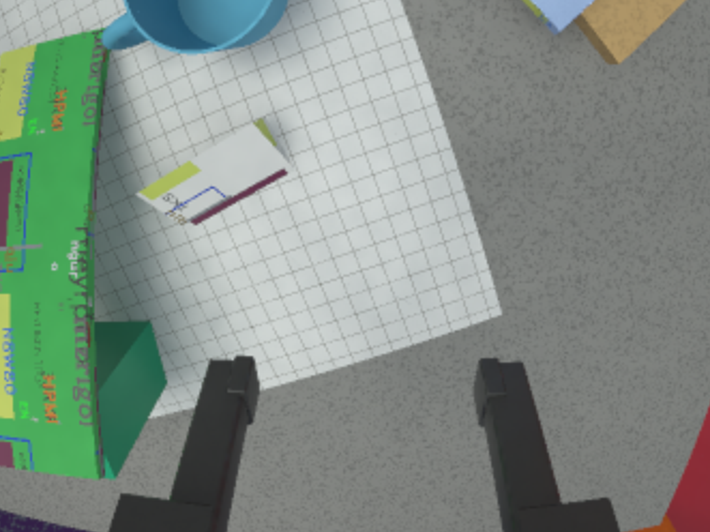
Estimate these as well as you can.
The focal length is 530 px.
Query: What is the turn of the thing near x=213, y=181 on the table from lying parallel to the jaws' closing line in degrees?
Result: 28
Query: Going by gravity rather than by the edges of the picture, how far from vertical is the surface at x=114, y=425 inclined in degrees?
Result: 0
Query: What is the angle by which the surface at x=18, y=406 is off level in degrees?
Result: 29
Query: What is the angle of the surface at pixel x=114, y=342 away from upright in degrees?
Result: 0
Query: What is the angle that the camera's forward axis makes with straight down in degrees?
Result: 22
